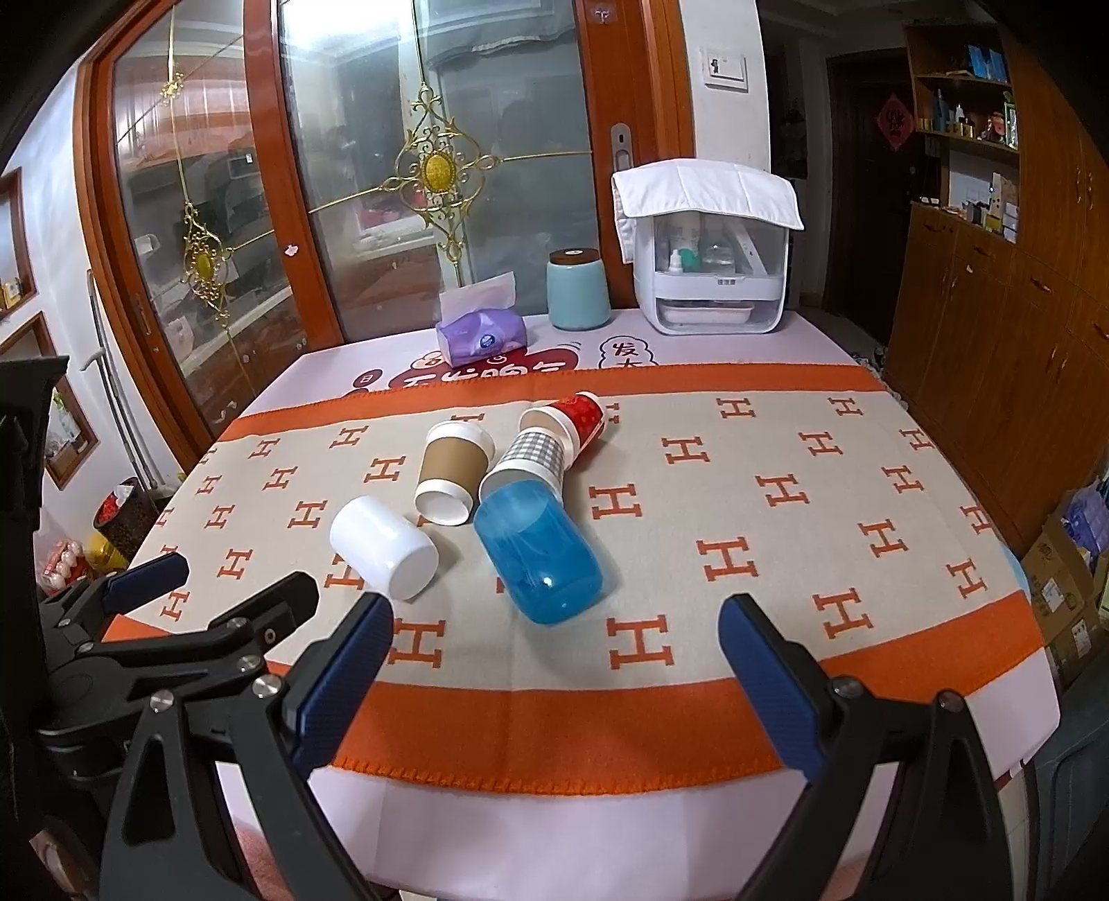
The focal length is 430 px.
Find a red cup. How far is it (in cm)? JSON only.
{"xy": [575, 421], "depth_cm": 41.6}
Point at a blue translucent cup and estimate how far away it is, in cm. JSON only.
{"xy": [548, 570], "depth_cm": 29.5}
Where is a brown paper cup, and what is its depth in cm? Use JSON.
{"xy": [459, 452], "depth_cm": 39.5}
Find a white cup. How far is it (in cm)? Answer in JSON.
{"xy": [379, 543], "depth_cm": 32.2}
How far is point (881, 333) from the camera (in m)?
2.111
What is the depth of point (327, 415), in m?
0.604
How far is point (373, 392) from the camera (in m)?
0.634
